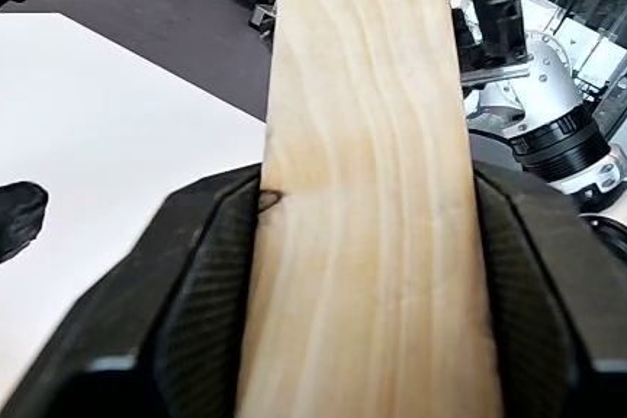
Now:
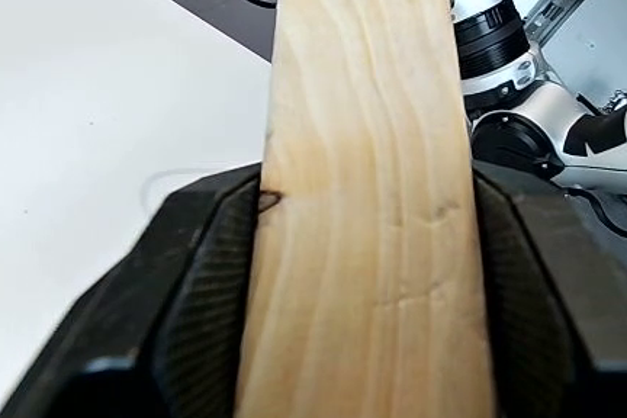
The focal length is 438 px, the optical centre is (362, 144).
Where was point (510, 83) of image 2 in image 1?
[593, 186]
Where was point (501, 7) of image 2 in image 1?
[573, 115]
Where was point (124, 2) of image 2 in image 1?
[228, 132]
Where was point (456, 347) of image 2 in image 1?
moved
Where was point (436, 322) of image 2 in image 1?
moved
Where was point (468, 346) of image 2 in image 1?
moved
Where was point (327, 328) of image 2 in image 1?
moved
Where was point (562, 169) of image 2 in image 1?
out of view
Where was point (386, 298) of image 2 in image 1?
moved
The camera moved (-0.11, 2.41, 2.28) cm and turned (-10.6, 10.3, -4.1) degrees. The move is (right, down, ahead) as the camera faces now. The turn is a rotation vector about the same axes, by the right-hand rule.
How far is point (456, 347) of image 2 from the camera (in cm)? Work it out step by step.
In image 1: it moved, so can't triangulate
Depth by eye ≈ 7.0 cm
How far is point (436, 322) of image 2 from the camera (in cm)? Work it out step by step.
In image 1: it moved, so can't triangulate
Depth by eye ≈ 7.1 cm
